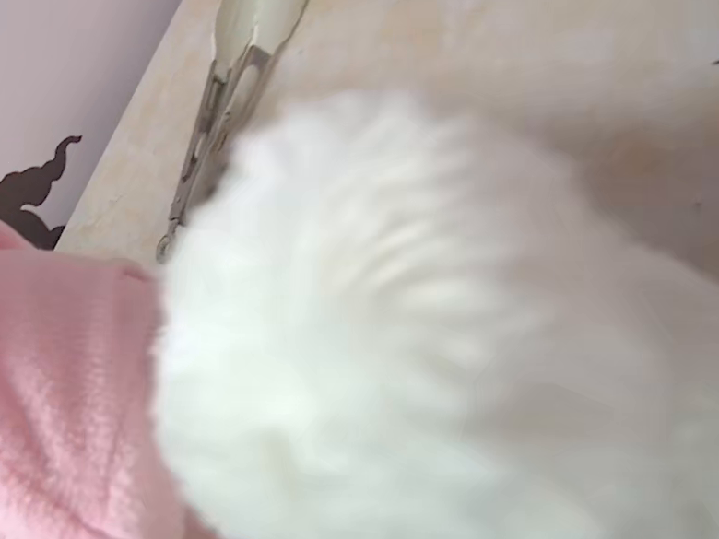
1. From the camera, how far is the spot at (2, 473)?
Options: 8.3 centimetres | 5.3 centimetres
8.3 centimetres
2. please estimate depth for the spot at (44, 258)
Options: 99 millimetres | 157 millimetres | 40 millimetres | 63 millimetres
99 millimetres
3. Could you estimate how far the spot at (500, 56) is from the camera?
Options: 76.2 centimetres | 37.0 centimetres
37.0 centimetres
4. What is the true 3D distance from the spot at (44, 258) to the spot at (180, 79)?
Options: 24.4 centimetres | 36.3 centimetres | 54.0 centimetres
54.0 centimetres
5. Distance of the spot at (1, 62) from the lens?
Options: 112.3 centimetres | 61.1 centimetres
61.1 centimetres
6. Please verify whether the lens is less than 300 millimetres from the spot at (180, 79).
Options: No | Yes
No
